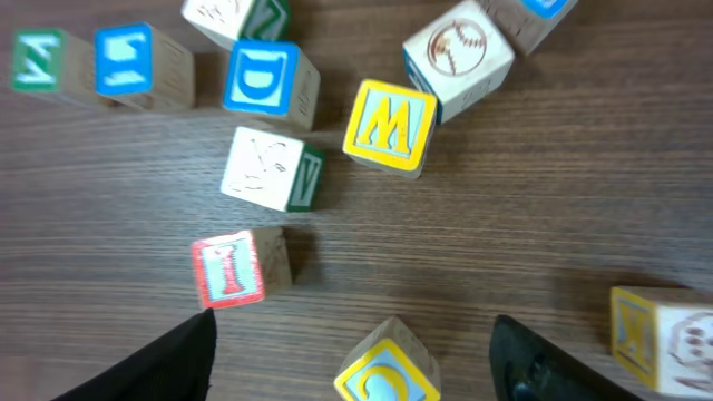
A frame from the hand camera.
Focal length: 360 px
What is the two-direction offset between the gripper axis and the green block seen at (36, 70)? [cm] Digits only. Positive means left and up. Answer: 15.5, 5.6
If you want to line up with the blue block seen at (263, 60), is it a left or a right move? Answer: left
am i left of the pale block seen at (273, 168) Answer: no
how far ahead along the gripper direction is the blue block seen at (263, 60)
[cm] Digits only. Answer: 8.8
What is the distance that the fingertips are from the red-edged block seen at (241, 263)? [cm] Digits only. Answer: 7.1
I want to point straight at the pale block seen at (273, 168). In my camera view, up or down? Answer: up
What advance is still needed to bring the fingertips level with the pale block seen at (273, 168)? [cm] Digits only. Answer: 6.8
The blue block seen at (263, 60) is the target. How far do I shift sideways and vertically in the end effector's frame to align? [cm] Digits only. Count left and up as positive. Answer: 3.8, 6.1
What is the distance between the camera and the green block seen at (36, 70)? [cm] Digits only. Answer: 17.4
